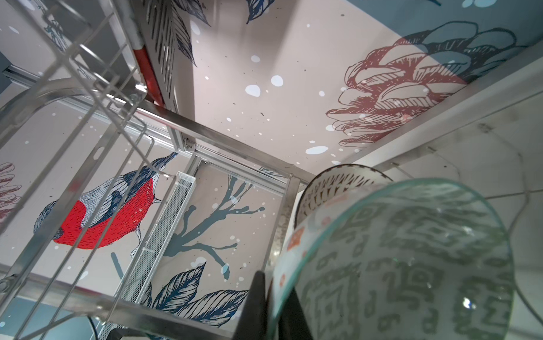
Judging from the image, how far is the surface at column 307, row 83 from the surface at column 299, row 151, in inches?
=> Just about 8.0 in.
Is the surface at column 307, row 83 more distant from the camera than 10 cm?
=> yes
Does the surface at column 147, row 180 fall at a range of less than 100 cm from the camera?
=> yes
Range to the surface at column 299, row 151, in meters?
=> About 0.522 m.
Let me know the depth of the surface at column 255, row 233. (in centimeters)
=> Around 68.1 cm.
